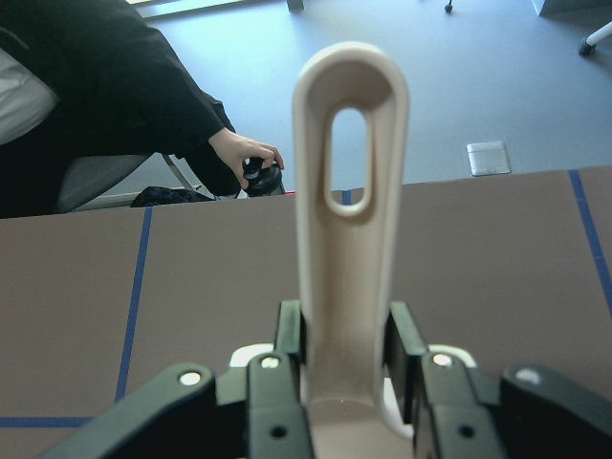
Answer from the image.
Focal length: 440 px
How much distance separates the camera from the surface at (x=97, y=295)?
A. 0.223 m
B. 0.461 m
B. 0.461 m
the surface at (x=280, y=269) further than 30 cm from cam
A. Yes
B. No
A. Yes
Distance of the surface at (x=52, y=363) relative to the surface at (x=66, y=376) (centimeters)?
2.2 cm
